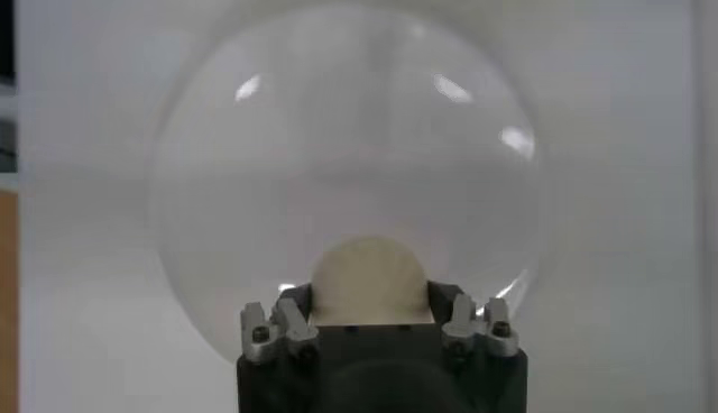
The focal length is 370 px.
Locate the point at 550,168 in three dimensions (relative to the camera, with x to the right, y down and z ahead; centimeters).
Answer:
(16.5, -3.9, 32.3)

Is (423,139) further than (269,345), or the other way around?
(423,139)

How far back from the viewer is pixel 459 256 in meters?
0.316

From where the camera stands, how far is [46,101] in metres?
0.314

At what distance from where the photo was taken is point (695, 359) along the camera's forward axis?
1.059 ft

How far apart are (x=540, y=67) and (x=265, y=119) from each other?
245mm

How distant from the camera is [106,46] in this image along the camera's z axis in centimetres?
31.5

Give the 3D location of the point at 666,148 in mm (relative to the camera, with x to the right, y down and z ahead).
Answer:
(273, -58, 327)

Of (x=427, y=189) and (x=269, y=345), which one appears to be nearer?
(x=269, y=345)

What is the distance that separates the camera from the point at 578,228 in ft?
1.064

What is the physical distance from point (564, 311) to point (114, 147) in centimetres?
41.5

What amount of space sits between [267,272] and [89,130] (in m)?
0.196

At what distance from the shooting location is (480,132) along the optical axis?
312 millimetres

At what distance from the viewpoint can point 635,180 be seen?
326mm

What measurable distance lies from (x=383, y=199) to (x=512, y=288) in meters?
0.134

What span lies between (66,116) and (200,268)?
177 millimetres

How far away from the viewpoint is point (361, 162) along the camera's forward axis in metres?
0.316

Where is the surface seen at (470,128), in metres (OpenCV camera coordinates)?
(0.092, -0.072, 0.313)

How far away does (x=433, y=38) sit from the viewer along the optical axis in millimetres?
305

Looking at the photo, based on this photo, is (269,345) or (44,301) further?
(44,301)

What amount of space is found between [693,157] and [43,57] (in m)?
0.576
